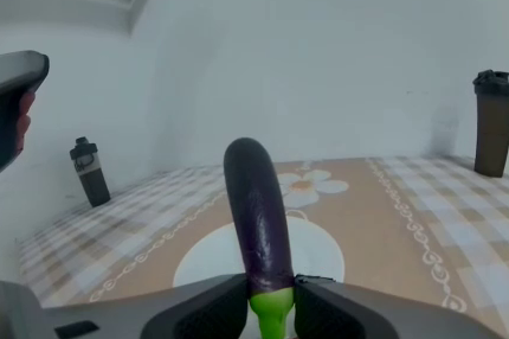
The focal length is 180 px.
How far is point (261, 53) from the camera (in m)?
0.459
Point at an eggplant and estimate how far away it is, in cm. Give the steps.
Location: (257, 205)
Edges: (240, 246), (287, 236)
Size in the image = sqrt((287 - 240)^2 + (246 - 236)^2) = 48 px
Actual size ≈ 3.0 cm
Depth = focal length * actual size / size in the image = 180 * 3.0 / 48 = 11.2 cm
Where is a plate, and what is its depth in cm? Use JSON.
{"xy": [201, 256], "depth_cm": 18.2}
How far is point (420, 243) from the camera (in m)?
0.155
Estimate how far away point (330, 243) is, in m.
0.172
